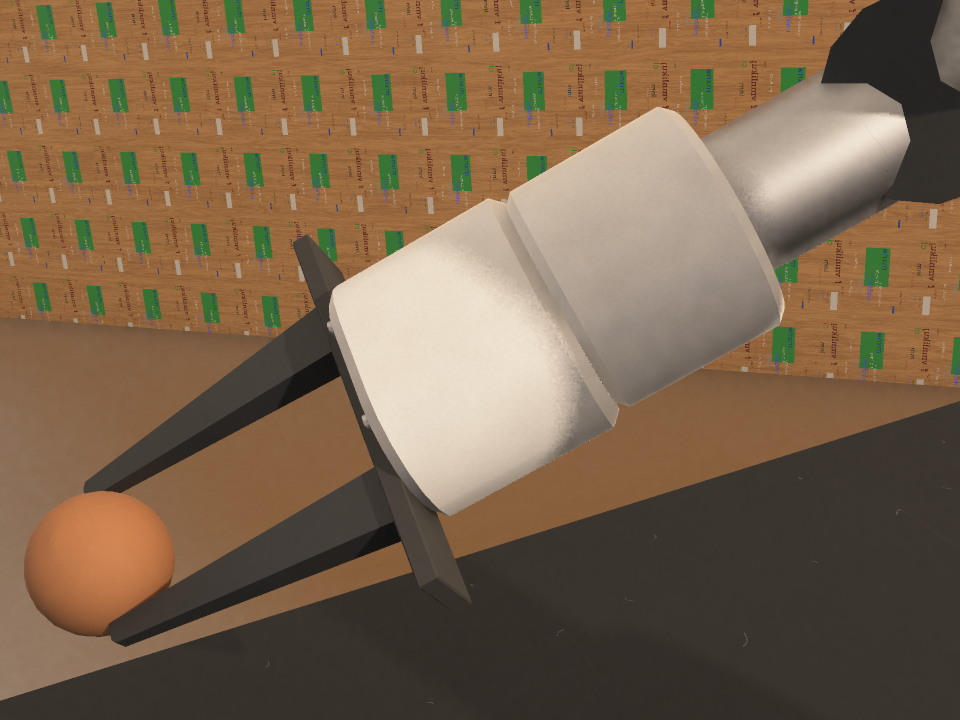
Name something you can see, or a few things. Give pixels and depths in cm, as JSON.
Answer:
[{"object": "ball", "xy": [97, 561], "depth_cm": 32.4}]

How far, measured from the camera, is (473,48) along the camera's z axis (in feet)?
9.154

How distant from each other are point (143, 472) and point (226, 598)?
0.057m

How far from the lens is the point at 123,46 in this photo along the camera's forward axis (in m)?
3.134

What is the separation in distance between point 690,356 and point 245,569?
0.135 metres

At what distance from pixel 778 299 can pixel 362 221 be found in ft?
9.212

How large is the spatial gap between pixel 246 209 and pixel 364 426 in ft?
9.687

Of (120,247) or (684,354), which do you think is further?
(120,247)

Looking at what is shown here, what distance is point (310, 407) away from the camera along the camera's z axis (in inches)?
109.02

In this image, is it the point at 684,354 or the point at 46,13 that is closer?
the point at 684,354

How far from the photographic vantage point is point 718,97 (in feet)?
8.617

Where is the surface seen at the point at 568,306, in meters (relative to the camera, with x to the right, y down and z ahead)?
(0.022, -0.014, 0.293)

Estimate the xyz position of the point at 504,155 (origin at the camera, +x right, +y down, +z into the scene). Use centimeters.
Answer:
(6.1, -50.6, 285.6)

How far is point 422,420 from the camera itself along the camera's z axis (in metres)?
0.298

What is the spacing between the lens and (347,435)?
2598 mm

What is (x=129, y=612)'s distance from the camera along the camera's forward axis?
0.329 metres

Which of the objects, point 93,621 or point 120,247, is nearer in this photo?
point 93,621

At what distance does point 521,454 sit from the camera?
1.001 ft
